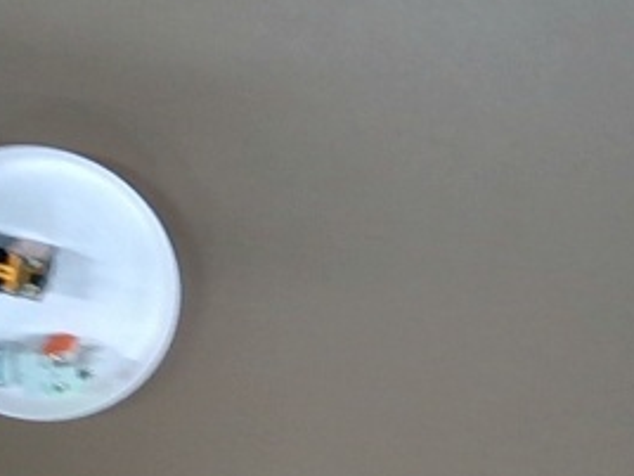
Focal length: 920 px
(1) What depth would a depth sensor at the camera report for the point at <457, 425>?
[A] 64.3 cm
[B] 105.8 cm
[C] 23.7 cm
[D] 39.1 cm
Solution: [A]
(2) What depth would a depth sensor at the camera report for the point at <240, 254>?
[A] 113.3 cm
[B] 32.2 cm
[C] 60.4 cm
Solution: [C]
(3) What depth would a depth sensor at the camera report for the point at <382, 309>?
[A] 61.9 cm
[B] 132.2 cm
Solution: [A]
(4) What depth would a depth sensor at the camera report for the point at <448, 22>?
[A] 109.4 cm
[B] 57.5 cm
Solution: [B]
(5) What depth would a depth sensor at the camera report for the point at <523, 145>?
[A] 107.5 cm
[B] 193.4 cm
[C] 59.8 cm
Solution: [C]
